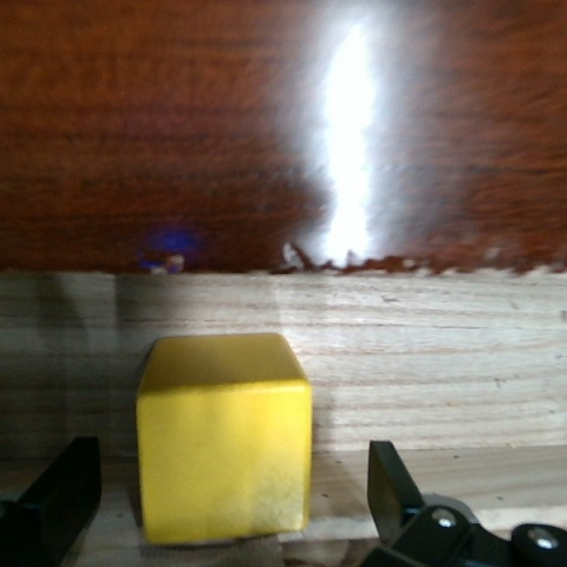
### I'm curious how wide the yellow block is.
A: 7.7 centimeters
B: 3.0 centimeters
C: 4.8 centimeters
C

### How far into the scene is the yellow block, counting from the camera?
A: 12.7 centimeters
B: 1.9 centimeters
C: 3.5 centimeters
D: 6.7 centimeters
A

